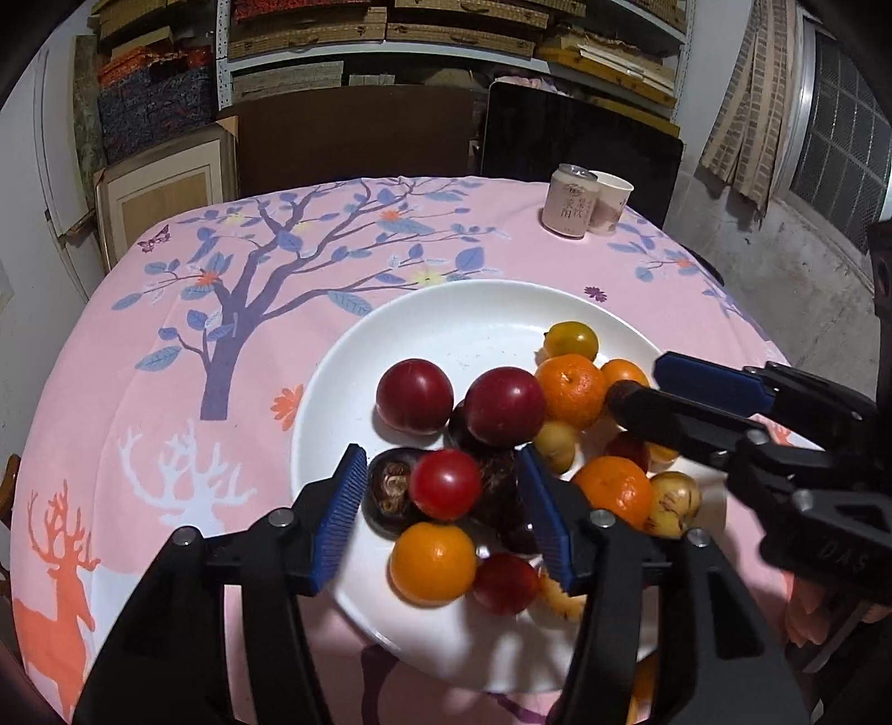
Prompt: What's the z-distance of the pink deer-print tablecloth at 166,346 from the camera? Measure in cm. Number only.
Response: 22.1

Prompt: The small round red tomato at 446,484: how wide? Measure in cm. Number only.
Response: 2.9

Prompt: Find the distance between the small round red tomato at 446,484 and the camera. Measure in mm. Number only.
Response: 127

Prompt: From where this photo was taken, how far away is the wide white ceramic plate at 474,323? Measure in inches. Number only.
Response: 9.7

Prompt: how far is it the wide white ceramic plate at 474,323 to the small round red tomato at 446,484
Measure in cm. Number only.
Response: 14.4

